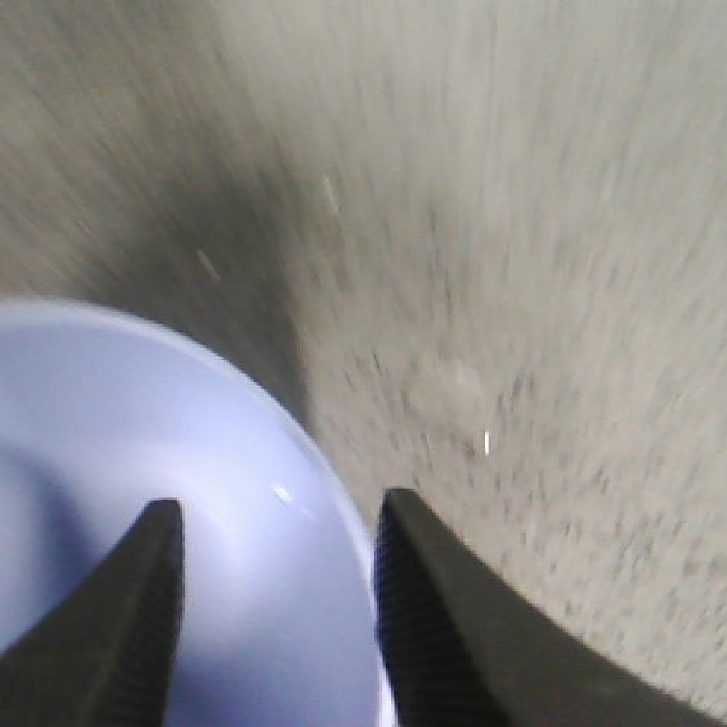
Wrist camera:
Input: How deep is the bowl near (70, 532) relative to the fingertips, in the gripper's pointing direction in meters? Answer in JSON.
Output: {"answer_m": 0.100}
Input: Is the bowl near (70, 532) to the gripper's left or to its right? Answer in JSON.
Output: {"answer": "left"}
